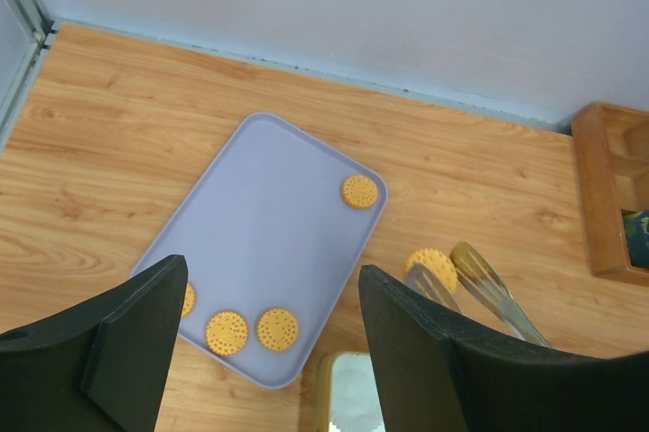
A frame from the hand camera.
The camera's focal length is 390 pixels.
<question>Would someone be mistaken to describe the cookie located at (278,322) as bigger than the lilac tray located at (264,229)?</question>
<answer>yes</answer>
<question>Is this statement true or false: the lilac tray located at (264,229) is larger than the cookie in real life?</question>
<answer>true</answer>
